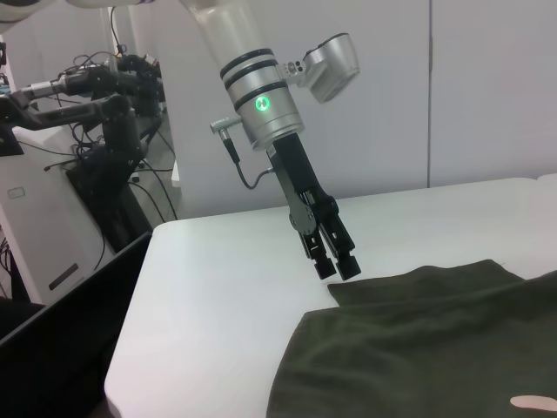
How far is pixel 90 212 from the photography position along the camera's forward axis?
6.011ft

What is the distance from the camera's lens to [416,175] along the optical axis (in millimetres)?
862

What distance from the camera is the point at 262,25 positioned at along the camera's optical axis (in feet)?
2.48

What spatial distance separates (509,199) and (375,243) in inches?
9.10

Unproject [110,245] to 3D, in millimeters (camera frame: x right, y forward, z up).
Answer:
(-612, 1868, -119)

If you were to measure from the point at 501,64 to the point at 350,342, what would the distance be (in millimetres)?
555

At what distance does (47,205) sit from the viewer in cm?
173.2

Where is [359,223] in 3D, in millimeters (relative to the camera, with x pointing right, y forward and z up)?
(105, 723, -16)

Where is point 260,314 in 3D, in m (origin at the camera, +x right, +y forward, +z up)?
(-0.023, 0.527, -0.103)

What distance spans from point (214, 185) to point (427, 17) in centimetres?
40.7

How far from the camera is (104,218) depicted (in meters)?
1.83

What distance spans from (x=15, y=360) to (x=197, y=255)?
0.23 m

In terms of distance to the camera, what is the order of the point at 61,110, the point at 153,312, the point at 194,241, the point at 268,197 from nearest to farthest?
the point at 153,312 → the point at 194,241 → the point at 268,197 → the point at 61,110

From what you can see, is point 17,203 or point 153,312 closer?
point 153,312

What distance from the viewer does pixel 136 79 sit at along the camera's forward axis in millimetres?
1621

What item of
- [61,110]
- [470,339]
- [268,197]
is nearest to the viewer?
[470,339]

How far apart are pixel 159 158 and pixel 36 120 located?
551mm

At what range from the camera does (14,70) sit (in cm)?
343.4

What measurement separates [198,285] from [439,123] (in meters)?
0.47

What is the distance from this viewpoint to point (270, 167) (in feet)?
2.73

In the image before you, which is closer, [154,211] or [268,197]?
[268,197]

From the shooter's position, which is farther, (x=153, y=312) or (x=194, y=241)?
(x=194, y=241)

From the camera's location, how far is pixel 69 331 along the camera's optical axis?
0.63m
